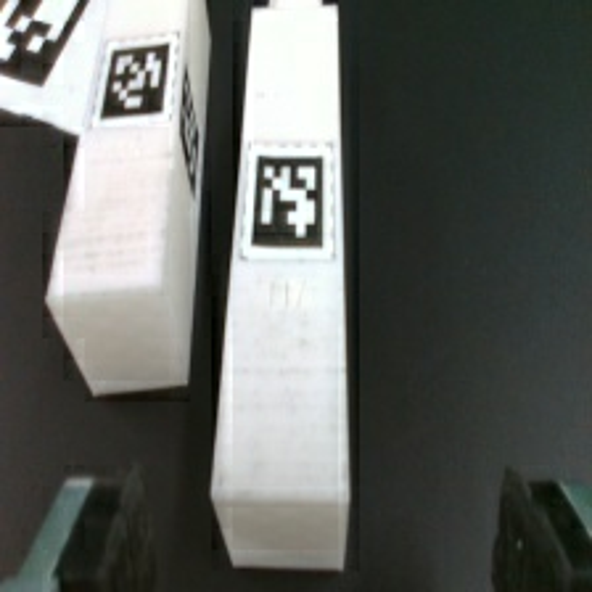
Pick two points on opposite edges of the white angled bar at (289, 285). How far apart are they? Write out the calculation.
True span: about 2.9 cm
Opposite edges: (231, 285), (342, 285)
Span in pixels = 342 - 231 = 111 px
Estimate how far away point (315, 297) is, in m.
0.11
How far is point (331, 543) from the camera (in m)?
0.10
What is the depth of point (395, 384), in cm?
13.3
